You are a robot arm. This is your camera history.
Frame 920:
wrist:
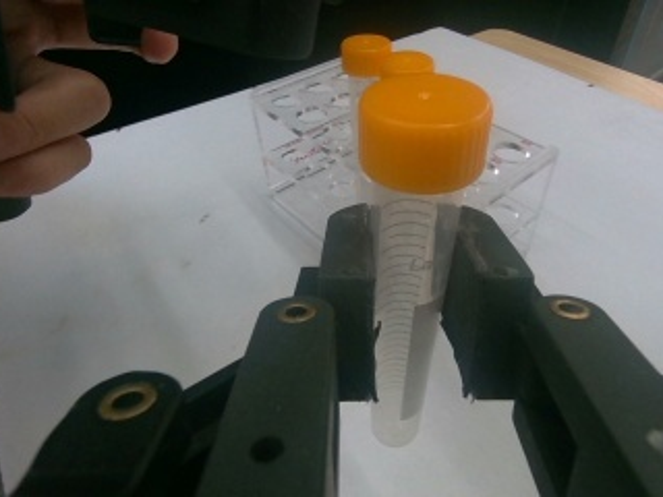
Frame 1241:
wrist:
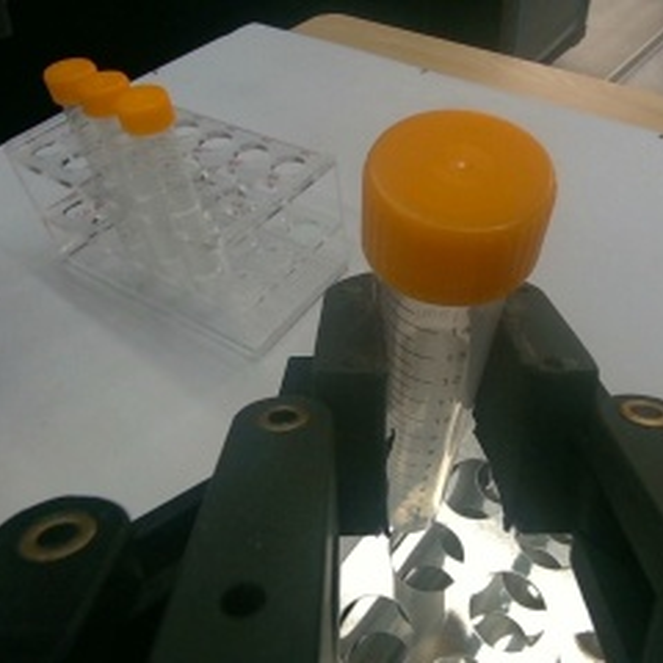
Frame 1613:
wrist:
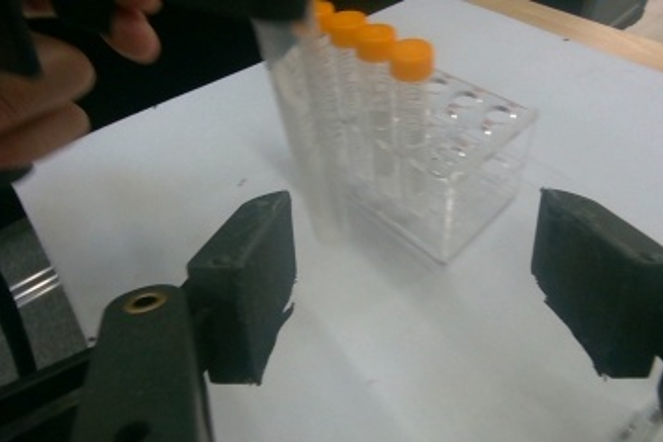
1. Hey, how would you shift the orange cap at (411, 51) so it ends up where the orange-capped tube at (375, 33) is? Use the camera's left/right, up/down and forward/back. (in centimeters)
Left 1.6 centimetres; up 1.4 centimetres; forward 1.3 centimetres
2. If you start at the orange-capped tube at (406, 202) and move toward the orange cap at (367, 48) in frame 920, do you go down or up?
Up
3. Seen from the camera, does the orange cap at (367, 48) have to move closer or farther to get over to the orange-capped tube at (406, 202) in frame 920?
Closer
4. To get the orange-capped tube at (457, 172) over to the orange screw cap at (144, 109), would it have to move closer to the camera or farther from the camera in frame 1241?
Farther
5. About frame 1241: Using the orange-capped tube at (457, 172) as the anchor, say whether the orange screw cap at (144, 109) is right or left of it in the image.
Left
